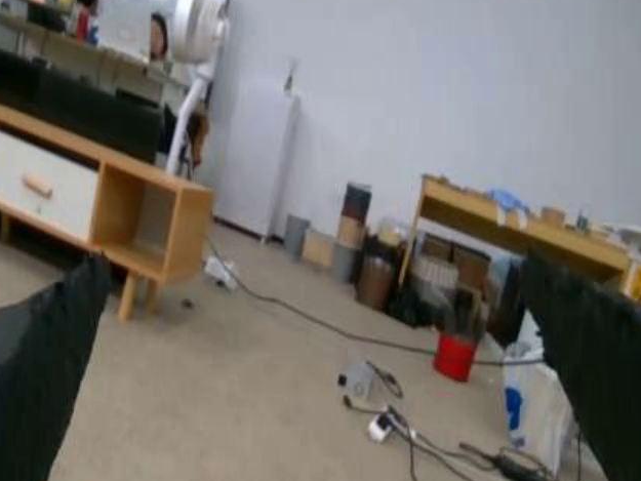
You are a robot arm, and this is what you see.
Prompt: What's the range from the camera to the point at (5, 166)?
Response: 170.3 centimetres, roughly.

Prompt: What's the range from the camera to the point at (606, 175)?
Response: 443.8 centimetres, roughly.

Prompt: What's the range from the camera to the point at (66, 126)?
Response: 201.1 centimetres, roughly.

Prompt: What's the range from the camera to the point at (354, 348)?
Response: 244.2 centimetres, roughly.

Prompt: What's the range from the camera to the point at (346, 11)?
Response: 466.1 centimetres, roughly.

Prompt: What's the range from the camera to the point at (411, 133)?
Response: 462.2 centimetres, roughly.

